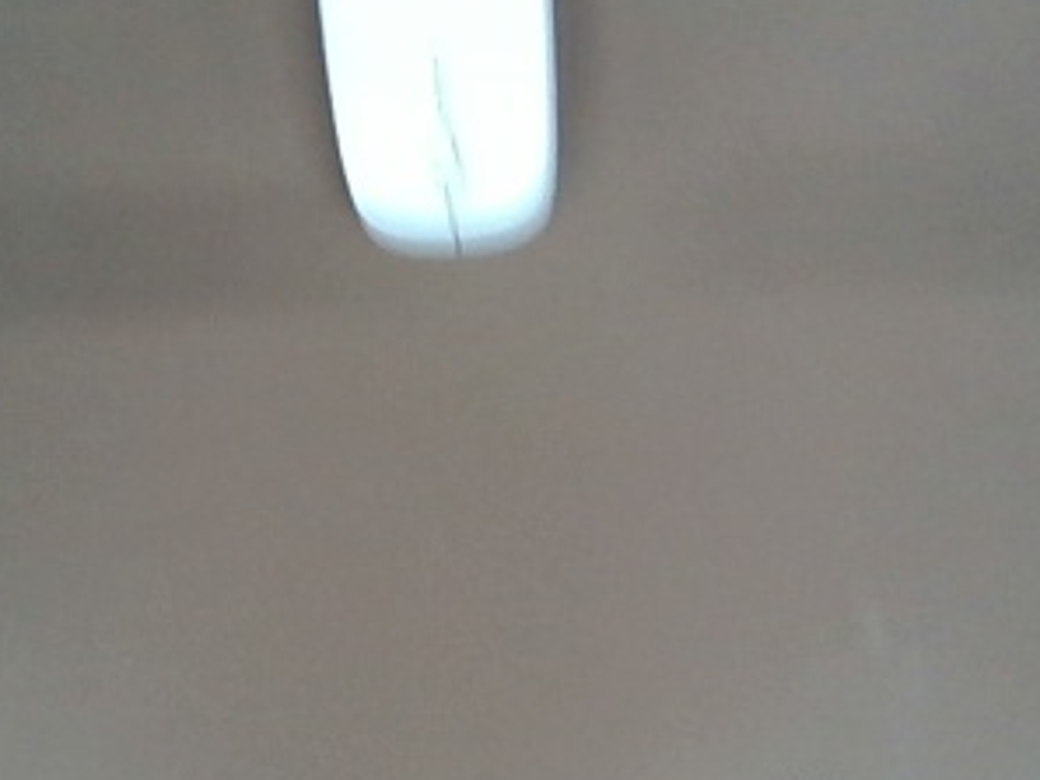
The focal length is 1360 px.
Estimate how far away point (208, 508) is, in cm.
43.4
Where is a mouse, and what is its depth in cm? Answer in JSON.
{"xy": [435, 33], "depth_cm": 35.9}
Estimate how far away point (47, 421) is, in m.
0.419
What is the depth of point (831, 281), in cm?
40.2
